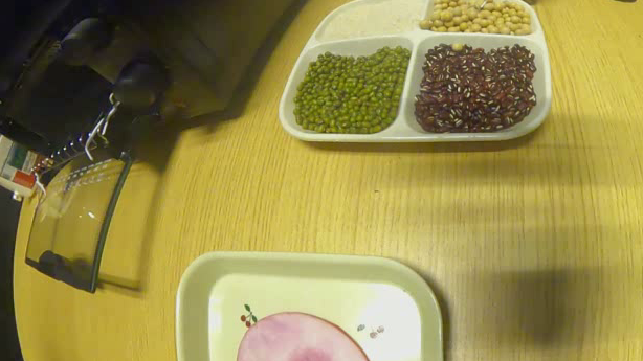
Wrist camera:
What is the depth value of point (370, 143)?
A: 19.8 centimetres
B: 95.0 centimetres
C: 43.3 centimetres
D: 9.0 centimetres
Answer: A: 19.8 centimetres
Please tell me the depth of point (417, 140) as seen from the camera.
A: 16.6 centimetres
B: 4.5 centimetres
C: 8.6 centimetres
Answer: A: 16.6 centimetres
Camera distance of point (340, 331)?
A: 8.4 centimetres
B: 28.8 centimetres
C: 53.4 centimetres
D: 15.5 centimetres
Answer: D: 15.5 centimetres
